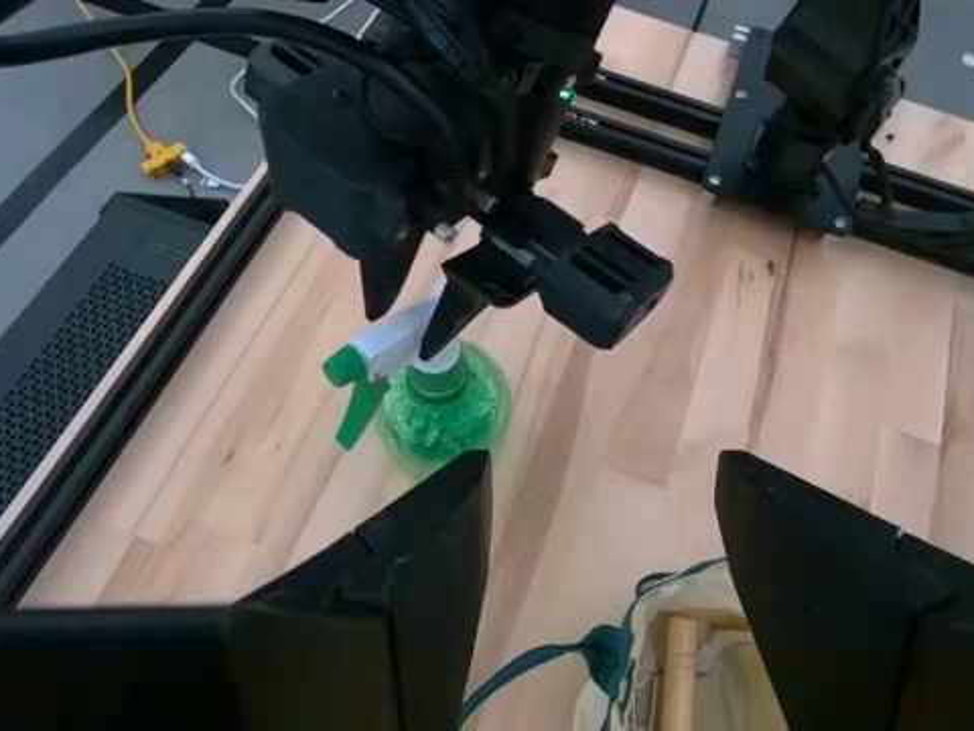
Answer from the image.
With respect to the gripper tips, the lateral displacement of the bottle at column 427, row 399 is 7.9 centimetres left.
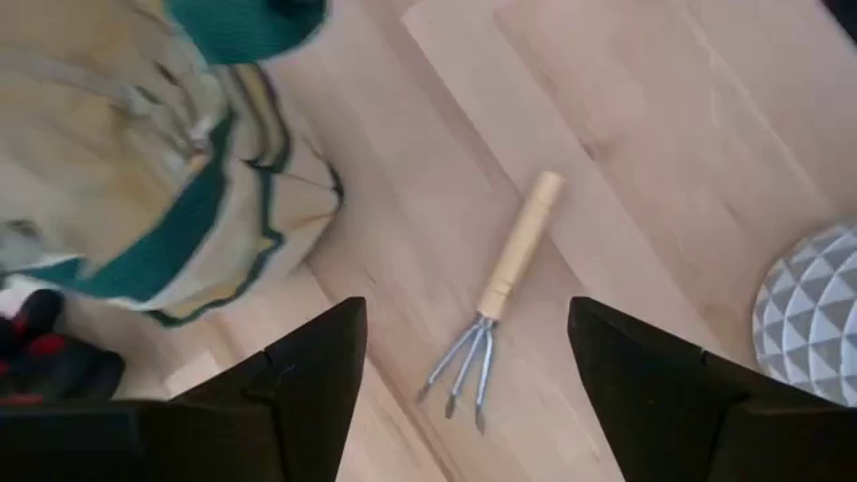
With respect to the gripper tips, the lateral displacement of the small hand rake at column 496, row 299 is 2.7 centimetres right.
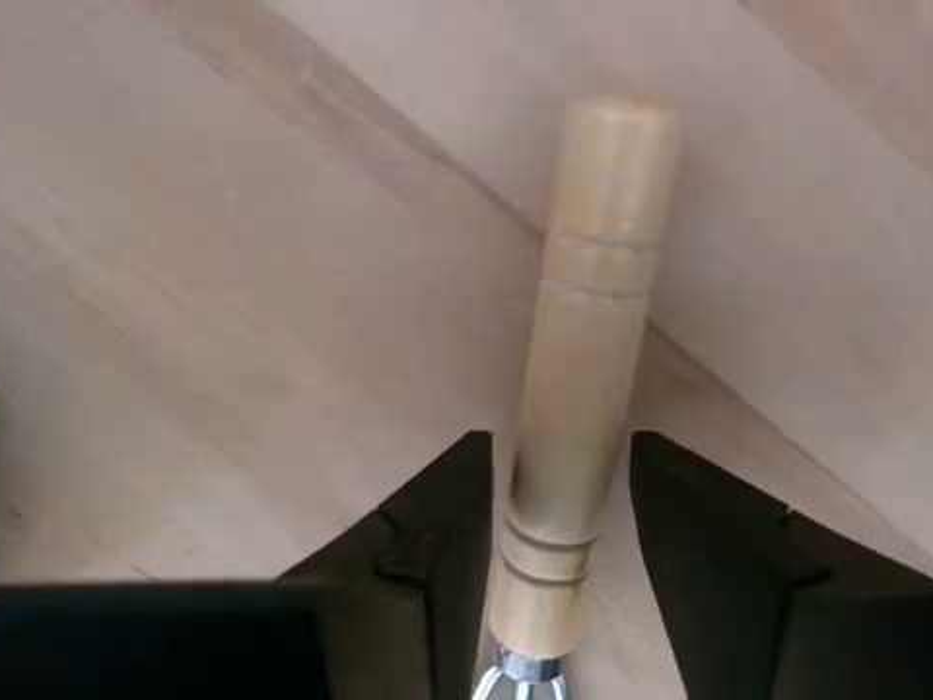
With respect to the gripper tips, the lateral displacement of the hand rake at column 586, row 370 is 0.2 centimetres right.
